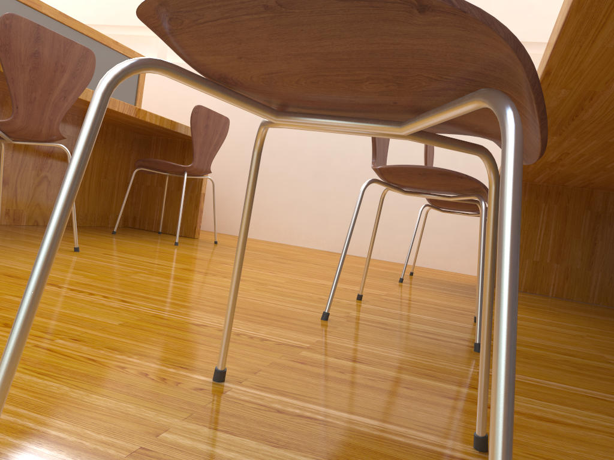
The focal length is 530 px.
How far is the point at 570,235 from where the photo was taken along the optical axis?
264cm

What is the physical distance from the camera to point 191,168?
2651 millimetres

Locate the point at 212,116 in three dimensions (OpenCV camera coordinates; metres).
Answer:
(-0.47, -0.57, 2.67)

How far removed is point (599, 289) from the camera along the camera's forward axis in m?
2.60

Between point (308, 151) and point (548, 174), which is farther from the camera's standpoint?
point (308, 151)

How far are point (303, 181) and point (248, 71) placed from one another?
3273 millimetres

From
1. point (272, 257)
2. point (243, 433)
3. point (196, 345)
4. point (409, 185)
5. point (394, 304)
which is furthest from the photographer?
point (272, 257)

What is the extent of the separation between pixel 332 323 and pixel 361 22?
1012 millimetres

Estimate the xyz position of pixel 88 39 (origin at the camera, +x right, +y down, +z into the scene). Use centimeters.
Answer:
(-112, -98, 272)

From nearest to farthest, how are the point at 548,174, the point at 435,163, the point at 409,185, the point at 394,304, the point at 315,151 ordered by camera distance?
1. the point at 409,185
2. the point at 394,304
3. the point at 548,174
4. the point at 435,163
5. the point at 315,151

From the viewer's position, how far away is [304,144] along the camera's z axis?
3670mm

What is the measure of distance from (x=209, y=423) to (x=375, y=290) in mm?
1411

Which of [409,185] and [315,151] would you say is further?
[315,151]

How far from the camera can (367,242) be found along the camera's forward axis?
3.54 meters

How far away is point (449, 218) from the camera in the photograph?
338 centimetres

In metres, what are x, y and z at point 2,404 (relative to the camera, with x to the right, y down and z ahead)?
(-0.22, 0.12, 0.38)

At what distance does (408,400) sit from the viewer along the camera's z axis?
79 centimetres

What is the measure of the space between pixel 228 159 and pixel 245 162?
0.14 metres

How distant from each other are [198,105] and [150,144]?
0.73m

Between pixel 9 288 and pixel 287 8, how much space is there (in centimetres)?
107

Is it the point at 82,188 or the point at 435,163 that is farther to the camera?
the point at 435,163

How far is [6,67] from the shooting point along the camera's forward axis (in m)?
1.50

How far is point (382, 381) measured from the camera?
34.1 inches
